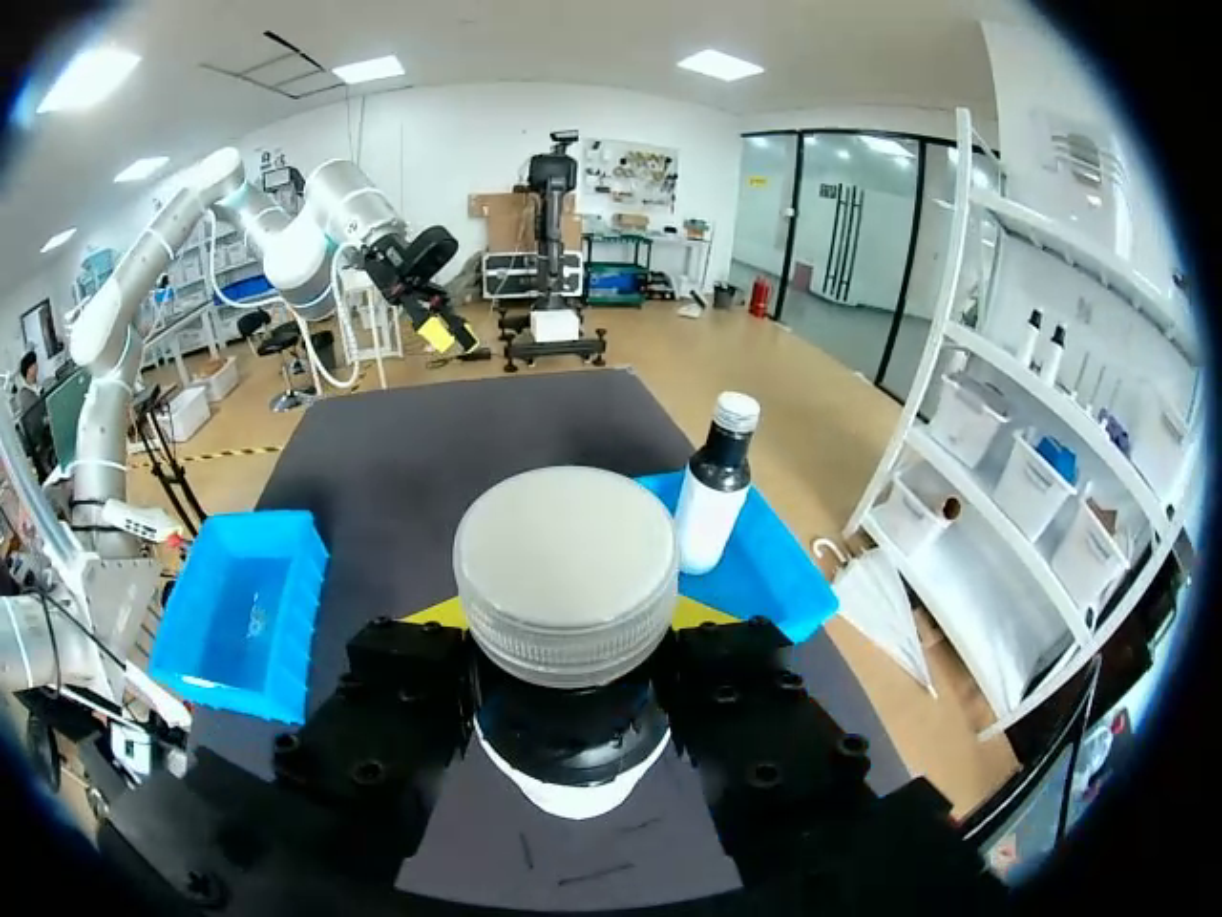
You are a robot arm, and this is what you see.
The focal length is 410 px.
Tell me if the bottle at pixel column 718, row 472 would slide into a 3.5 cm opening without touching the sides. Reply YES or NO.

NO

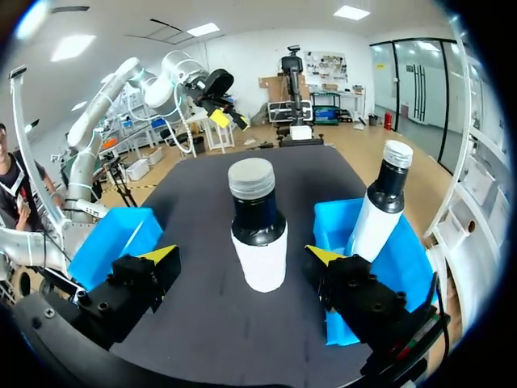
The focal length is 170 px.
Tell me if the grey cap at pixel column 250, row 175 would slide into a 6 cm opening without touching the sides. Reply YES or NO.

YES

